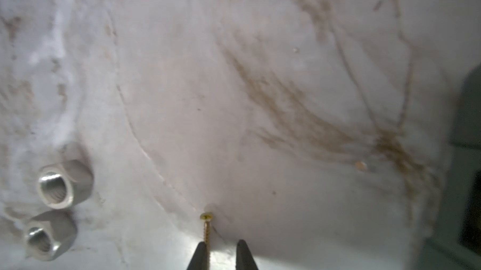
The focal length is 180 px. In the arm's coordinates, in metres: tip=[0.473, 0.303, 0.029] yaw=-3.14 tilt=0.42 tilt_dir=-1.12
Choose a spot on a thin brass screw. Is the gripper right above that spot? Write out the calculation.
Thin brass screw: at (206, 228)
Where the gripper would land: (222, 245)
Offset right in the picture ~ -0.009 m
Offset up in the picture ~ 0.009 m
Picture right, in the arm's axes = (cos(yaw), sin(yaw)) = (cos(-3.14), sin(-3.14)) = (-1.000, -0.002)
Picture up, in the arm's axes = (-sin(yaw), cos(yaw)) = (0.002, -1.000)
Move = offset right * picture right + offset up * picture up = -0.009 * (-1.000, -0.002) + 0.009 * (0.002, -1.000) = (0.009, -0.009) m
Goal = tip + move = (0.473, 0.303) + (0.009, -0.009) = (0.482, 0.294) m
Distance to move = sqrt(0.009**2 + (-0.009)**2) = 0.013 m
Lined up (within 0.02 m)? 0.013 < 0.02, so yes
